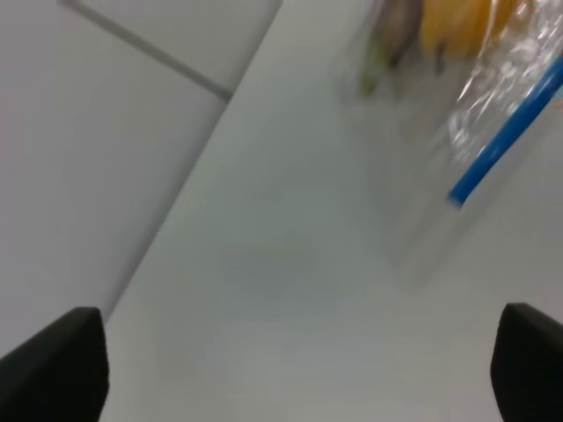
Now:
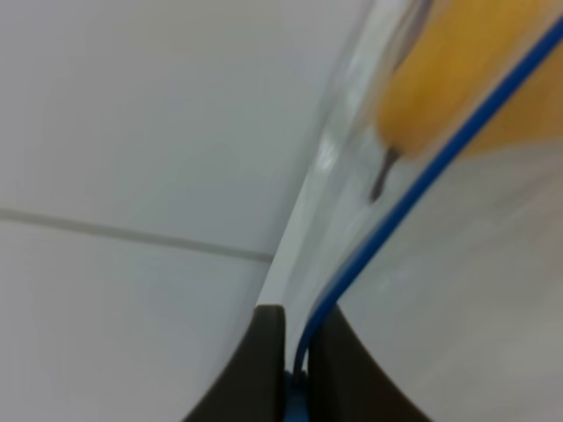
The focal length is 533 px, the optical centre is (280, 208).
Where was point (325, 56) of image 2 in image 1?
out of view
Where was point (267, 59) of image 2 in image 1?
out of view
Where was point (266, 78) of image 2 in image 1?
out of view
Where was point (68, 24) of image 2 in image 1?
out of view
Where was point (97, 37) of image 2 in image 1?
out of view
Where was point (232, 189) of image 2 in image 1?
[224, 44]
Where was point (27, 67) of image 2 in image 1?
out of view
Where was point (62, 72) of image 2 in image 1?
out of view
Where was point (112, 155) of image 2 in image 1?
out of view
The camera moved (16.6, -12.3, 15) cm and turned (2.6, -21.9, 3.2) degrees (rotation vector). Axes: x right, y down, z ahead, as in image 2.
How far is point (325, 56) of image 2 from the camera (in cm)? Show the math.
Same point in image 1: out of view, so can't triangulate
Depth by eye ≈ 35.6 cm
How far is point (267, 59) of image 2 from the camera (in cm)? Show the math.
Same point in image 1: out of view, so can't triangulate
Depth by eye ≈ 34.5 cm
